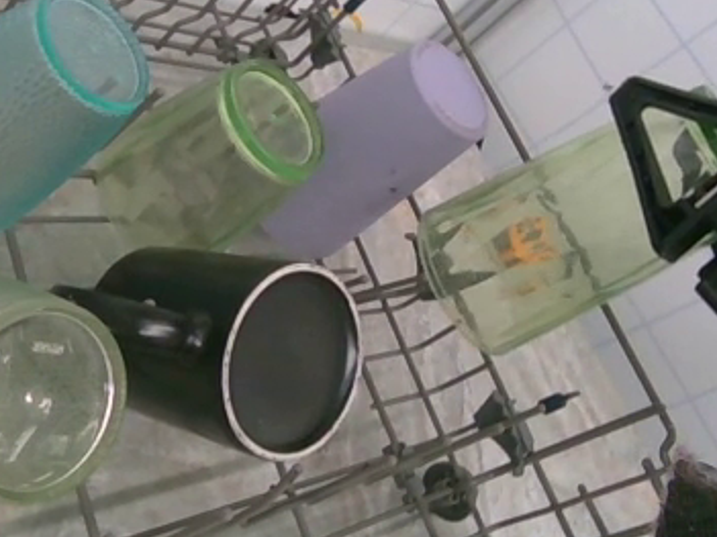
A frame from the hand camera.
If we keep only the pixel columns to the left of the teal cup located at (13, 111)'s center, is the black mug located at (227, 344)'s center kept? No.
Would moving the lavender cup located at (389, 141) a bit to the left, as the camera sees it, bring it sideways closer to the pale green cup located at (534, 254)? No.
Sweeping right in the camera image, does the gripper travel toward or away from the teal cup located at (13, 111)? Away from.
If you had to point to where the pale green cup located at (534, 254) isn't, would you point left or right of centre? Left.
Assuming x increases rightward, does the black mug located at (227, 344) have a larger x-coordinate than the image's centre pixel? No.
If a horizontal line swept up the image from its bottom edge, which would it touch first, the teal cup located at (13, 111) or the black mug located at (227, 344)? The black mug.
